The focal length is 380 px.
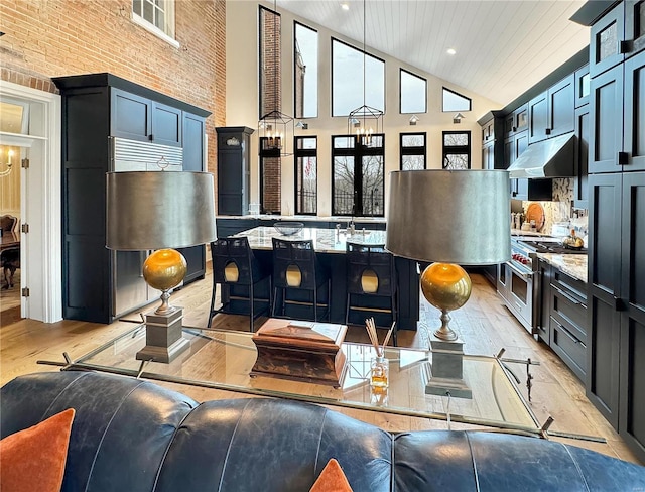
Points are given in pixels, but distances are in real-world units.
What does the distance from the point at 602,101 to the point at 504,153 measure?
4.06 meters

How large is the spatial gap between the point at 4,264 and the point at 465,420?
6.69 metres

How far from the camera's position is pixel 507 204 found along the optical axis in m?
1.24

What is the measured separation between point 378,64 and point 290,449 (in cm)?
803

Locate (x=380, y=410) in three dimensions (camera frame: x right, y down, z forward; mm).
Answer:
(210, 598, 1367)

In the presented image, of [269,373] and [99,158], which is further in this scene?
[99,158]

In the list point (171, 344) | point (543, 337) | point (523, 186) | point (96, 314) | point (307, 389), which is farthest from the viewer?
point (523, 186)

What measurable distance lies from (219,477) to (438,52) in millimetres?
6722

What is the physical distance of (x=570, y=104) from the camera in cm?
379

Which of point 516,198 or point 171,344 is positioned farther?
point 516,198

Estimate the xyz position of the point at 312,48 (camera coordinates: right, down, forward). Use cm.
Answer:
(-20, -416, 795)

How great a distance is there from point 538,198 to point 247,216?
5.20m

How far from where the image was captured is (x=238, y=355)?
6.07 feet

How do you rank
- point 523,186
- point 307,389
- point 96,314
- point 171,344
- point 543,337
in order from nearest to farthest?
point 307,389 → point 171,344 → point 543,337 → point 96,314 → point 523,186

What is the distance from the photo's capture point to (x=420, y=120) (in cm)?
748

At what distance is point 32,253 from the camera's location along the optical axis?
13.8 ft

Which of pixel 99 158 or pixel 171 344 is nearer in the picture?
pixel 171 344

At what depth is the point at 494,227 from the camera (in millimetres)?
1196

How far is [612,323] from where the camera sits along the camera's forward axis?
2221 millimetres

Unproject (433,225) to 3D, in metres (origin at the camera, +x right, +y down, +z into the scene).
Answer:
(0.35, -0.07, 1.19)

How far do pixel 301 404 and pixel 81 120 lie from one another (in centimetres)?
443

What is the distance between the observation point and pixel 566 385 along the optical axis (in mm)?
2848

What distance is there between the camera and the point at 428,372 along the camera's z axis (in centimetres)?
162
